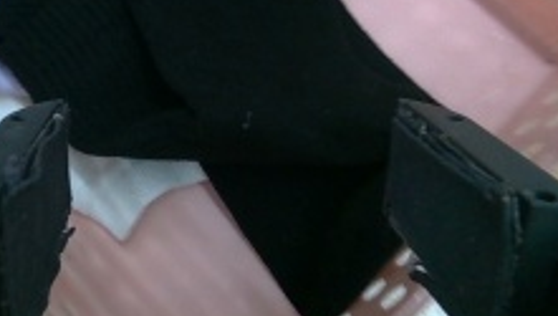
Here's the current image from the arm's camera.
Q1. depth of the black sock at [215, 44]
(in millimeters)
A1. About 181 millimeters

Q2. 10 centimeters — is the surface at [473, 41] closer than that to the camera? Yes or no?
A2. No

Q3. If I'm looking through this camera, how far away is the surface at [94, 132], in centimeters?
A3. About 17.4 centimeters

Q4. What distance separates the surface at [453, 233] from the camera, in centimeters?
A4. About 8.6 centimeters

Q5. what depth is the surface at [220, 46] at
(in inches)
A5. About 7.1 inches

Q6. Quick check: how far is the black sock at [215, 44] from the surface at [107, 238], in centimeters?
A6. About 7.9 centimeters

